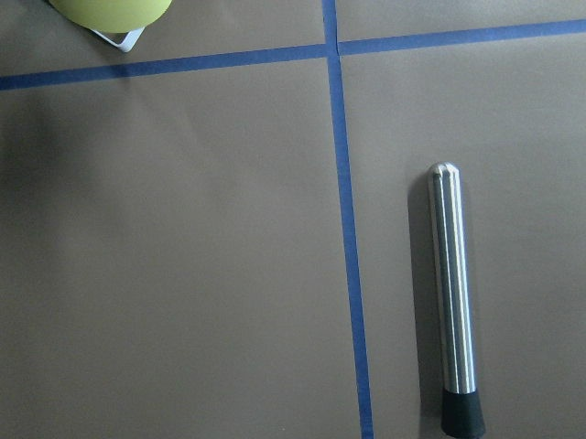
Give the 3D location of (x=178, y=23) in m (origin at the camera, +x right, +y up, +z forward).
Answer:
(-0.086, 0.148, 0.316)

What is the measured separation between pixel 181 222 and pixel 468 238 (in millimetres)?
223

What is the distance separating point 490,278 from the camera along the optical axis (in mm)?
336

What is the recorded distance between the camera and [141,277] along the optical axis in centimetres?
33.1

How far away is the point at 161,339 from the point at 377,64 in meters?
0.270

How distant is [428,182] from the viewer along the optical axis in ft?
1.050

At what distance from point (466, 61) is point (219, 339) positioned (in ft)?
0.940

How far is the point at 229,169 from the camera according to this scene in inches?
12.83

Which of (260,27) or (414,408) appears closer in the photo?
(260,27)

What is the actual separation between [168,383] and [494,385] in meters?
0.262

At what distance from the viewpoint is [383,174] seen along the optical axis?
12.90 inches

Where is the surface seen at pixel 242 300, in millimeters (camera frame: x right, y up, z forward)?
(-40, -62, 334)

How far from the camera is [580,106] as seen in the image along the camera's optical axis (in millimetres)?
325

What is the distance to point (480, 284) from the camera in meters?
0.336

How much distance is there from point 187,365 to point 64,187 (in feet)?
0.550

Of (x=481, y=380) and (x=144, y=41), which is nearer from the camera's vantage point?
(x=144, y=41)

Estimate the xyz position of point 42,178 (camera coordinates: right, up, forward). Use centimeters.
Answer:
(-19.1, 3.3, 32.4)

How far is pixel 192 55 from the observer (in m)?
0.318

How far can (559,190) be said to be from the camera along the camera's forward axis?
331 mm

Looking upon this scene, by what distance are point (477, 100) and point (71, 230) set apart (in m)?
0.326
